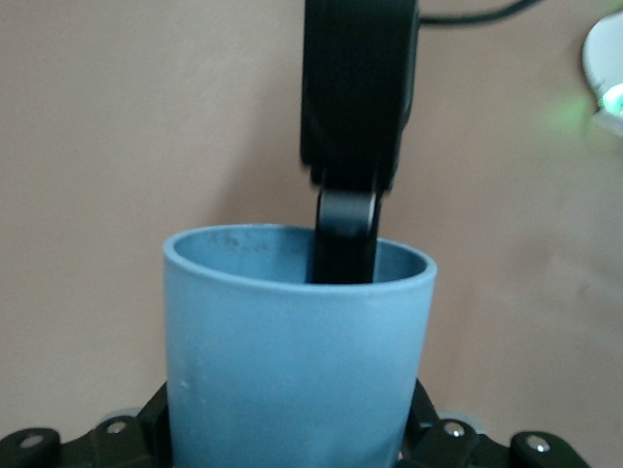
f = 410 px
| distance pixel (535, 349) to pixel (72, 34) (cm) | 71 |
| closer: pixel (14, 242) or pixel (360, 63) | pixel (360, 63) |
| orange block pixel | Not in this picture. |
